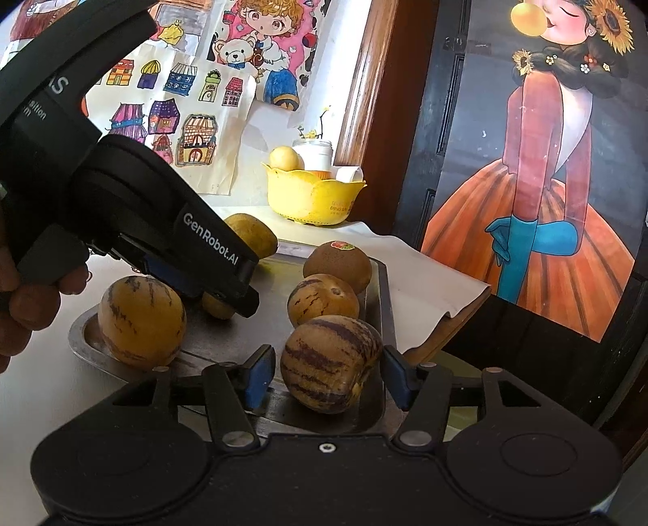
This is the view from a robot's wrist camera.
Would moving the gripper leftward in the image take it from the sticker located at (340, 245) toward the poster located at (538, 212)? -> no
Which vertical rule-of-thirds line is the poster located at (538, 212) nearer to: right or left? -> right
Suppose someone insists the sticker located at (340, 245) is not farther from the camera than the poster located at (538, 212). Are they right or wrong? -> right
